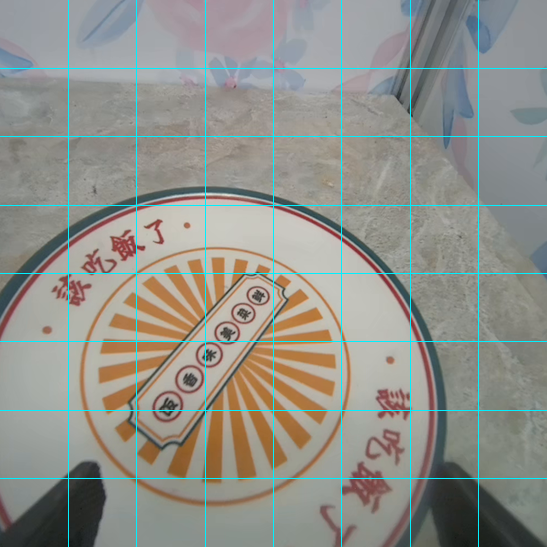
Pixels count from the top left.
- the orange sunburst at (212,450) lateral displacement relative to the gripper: 2 cm to the left
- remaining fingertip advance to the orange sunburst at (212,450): 3 cm
